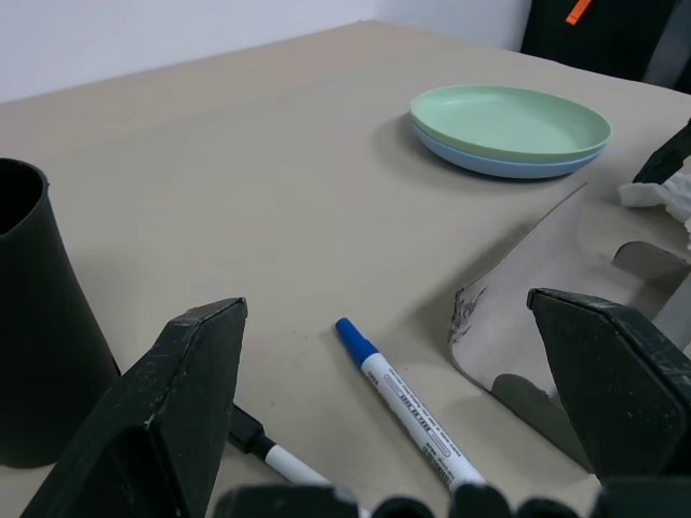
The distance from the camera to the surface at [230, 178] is thirty-five centimetres.
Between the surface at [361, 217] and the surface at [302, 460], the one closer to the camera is the surface at [302, 460].
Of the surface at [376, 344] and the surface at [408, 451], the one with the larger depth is the surface at [376, 344].
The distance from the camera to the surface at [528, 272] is twenty-six centimetres.
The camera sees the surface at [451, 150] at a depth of thirty-seven centimetres.
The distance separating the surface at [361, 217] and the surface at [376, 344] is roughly twelve centimetres.
